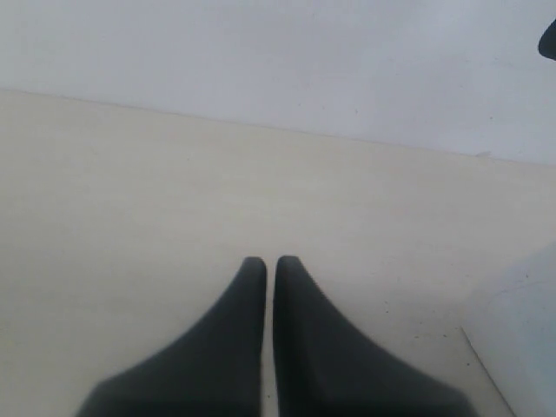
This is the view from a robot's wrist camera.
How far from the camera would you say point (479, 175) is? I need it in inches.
Point (479, 175) sits about 25.4 inches away.

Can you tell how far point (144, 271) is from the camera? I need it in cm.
It's 38.0 centimeters away.

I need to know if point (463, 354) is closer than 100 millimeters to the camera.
no

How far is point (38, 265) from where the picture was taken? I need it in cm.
Roughly 36.8 centimeters.

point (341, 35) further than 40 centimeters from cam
yes

